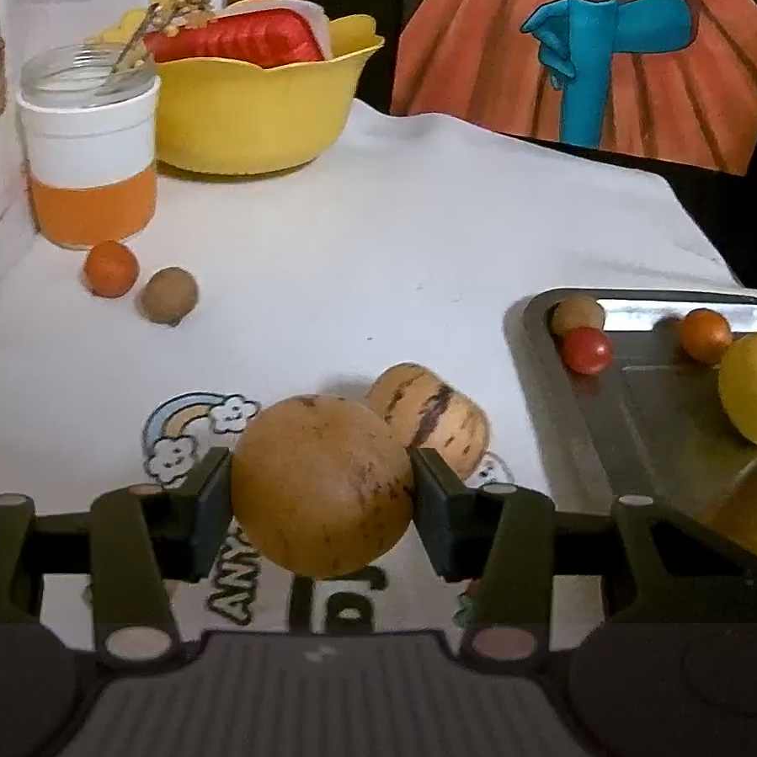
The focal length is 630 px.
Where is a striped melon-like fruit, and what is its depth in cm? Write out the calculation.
Pixel: (434, 414)
Opposite edges: (378, 378), (485, 455)
Apparent size = √((485 - 378)² + (455 - 378)²) = 132 px
Physical size ≈ 4.8 cm
Distance = focal length · physical size / apparent size = 630 · 4.8 / 132 = 22.9 cm
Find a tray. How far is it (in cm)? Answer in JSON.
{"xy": [645, 427], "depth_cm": 26.8}
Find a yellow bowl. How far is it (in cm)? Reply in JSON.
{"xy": [258, 115], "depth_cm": 38.5}
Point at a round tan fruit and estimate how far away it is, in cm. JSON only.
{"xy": [322, 486], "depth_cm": 13.1}
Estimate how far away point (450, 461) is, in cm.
20.9
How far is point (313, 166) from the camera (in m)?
0.47
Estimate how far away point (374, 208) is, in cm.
42.5
